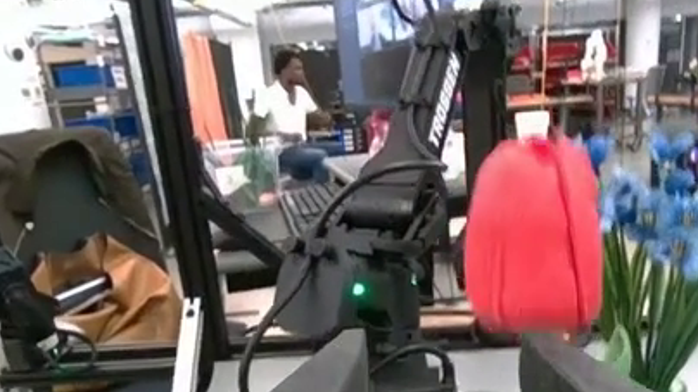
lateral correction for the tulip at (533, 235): right
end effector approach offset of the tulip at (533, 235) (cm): 1.8
